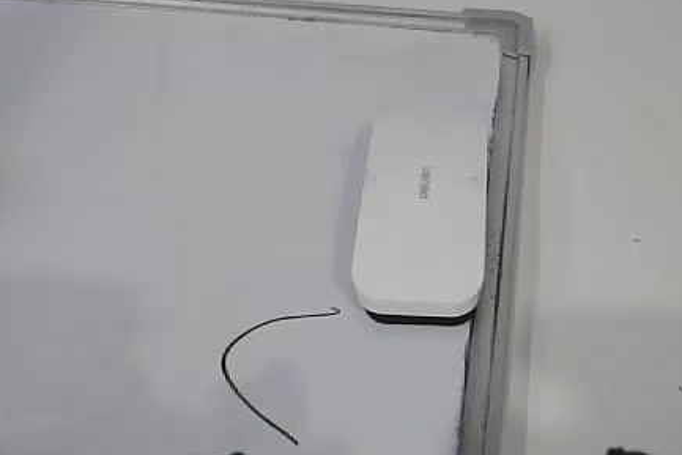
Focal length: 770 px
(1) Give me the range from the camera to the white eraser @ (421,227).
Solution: about 14.6 in
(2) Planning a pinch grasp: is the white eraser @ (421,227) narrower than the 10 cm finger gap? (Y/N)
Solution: Y
